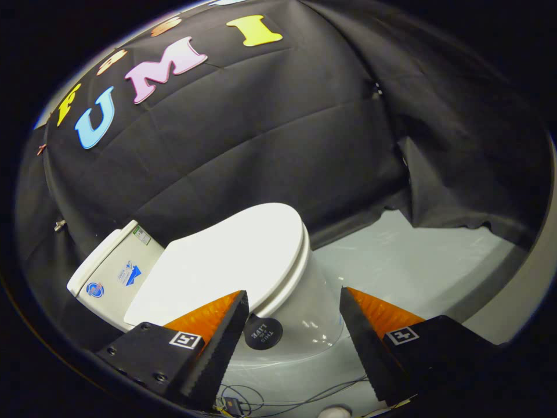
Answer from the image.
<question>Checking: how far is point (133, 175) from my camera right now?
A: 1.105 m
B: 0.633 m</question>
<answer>B: 0.633 m</answer>
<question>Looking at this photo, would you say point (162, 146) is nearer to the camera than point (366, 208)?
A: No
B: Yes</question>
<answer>B: Yes</answer>
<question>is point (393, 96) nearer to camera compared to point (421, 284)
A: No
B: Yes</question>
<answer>A: No</answer>
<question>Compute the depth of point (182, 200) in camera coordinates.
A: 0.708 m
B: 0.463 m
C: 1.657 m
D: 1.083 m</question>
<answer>A: 0.708 m</answer>
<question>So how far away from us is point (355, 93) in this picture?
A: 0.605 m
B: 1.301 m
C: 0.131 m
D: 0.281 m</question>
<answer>A: 0.605 m</answer>
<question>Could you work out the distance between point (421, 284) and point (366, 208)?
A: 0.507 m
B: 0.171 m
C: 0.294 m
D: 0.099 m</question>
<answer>A: 0.507 m</answer>
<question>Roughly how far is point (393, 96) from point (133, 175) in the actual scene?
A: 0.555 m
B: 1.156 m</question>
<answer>B: 1.156 m</answer>
